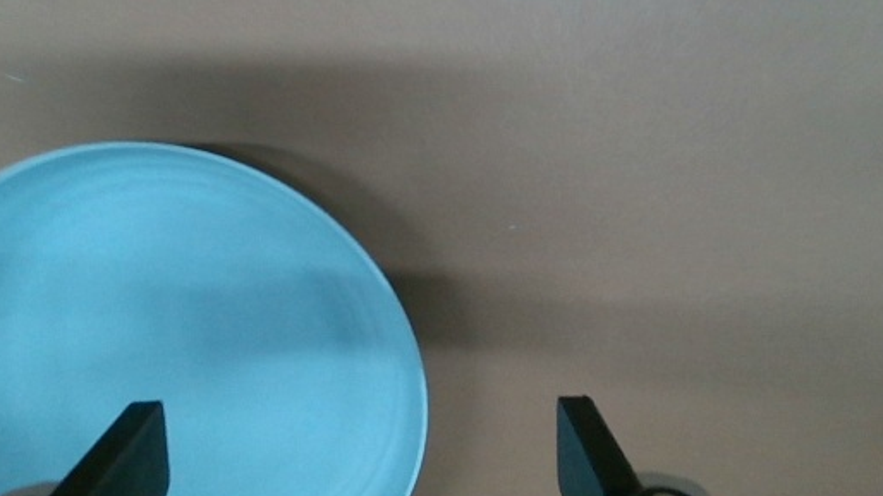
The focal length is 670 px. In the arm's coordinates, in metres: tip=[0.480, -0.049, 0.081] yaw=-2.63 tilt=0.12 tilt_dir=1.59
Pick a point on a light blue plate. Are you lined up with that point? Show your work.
Light blue plate: pixel (103, 275)
Where the gripper would land: (388, 278)
Error right in the image ~ -0.110 m
Error up in the image ~ -0.001 m
Image right, in the arm's axes = (cos(yaw), sin(yaw)) = (cos(-2.63), sin(-2.63)) = (-0.872, -0.490)
Image up, in the arm's axes = (-sin(yaw), cos(yaw)) = (0.490, -0.872)
Move = error right * image right + error up * image up = -0.110 * (-0.872, -0.490) + (-0.001) * (0.490, -0.872) = (0.095, 0.055) m
Goal = tip + move = (0.480, -0.049) + (0.095, 0.055) = (0.575, 0.006) m
Length of the move = sqrt(0.095**2 + 0.055**2) = 0.110 m
Lined up (within 0.02 m)? 0.110 >= 0.02, so no
